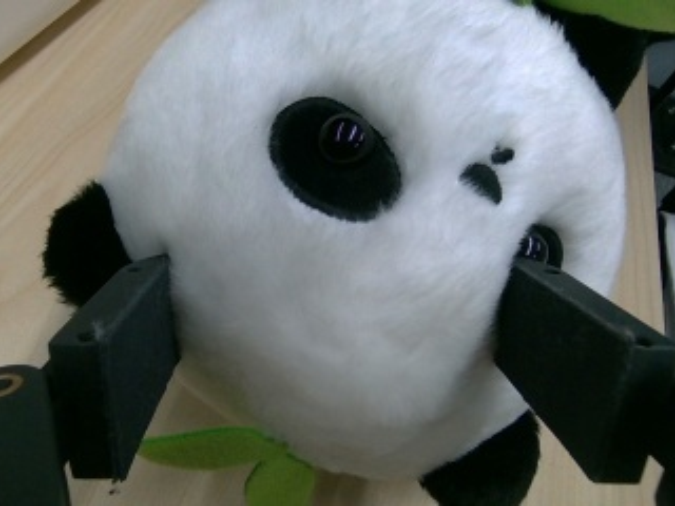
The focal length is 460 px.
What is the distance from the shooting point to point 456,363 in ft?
0.28

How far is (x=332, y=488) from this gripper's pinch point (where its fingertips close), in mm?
74

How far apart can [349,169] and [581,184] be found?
0.04 metres

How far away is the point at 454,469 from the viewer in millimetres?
102

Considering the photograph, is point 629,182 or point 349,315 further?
point 629,182

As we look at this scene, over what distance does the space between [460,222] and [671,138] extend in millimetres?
1506

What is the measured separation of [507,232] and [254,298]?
1.74 inches

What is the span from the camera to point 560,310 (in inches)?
2.92

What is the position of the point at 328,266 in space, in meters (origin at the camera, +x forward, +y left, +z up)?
(0.075, 0.002, -0.002)

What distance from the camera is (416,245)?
0.07m

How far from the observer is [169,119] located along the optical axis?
0.08 meters

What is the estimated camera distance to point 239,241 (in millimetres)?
76

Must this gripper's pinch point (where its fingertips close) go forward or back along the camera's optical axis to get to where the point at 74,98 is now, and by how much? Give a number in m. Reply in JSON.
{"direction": "forward", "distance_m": 0.080}

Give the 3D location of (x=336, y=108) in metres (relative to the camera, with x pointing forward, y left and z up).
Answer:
(0.076, 0.000, 0.024)

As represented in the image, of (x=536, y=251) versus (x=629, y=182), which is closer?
(x=536, y=251)

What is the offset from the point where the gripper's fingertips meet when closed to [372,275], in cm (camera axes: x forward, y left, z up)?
(-3.9, -0.7, 0.4)

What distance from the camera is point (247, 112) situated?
77 mm

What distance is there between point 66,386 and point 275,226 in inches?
1.50

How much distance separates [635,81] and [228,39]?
28.8 centimetres

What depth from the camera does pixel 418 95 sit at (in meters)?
0.07

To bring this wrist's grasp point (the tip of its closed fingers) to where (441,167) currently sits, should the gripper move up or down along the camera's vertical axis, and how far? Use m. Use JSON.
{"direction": "up", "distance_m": 0.021}

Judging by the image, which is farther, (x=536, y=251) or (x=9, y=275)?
(x=9, y=275)

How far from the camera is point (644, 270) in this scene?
0.21 m

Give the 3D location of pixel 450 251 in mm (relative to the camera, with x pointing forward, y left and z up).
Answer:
(76, -18, 0)

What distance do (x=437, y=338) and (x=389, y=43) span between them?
1.96 inches

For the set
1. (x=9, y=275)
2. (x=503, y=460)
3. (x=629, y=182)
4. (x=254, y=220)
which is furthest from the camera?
(x=629, y=182)

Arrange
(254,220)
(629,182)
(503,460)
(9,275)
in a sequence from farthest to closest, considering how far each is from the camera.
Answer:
(629,182) > (9,275) > (503,460) > (254,220)
